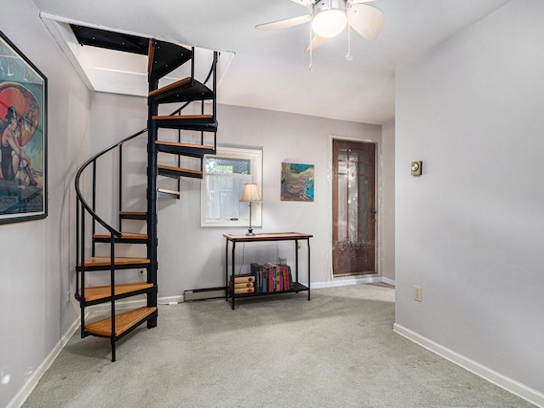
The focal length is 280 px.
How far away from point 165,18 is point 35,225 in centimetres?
169

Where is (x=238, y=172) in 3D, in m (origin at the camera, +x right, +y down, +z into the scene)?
(-0.45, -0.42, 3.75)

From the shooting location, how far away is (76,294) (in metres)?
2.21

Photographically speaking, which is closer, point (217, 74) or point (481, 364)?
point (481, 364)

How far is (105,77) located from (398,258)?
3.57 meters

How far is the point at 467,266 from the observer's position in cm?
210

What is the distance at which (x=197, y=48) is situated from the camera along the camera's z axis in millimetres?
2492

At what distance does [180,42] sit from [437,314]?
3079 millimetres

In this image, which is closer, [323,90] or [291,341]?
[291,341]

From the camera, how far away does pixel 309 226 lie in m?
4.12

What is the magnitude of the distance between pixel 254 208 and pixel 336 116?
1.82 metres

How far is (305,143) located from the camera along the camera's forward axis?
4106 millimetres

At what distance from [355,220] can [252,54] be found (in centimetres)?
291

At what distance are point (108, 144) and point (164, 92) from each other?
1.11 m

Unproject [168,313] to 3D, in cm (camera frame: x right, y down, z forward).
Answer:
(-112, 118, 299)

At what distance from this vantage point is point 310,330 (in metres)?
2.66

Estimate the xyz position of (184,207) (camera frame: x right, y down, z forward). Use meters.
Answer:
(-1.09, 0.05, 3.44)

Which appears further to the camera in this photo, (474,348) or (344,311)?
(344,311)

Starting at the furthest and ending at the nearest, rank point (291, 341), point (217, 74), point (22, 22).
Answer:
point (217, 74) → point (291, 341) → point (22, 22)

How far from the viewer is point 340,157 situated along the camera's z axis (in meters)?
4.35

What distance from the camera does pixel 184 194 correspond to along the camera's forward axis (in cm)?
344

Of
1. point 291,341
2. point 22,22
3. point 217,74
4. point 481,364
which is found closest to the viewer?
point 22,22

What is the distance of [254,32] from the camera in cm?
217
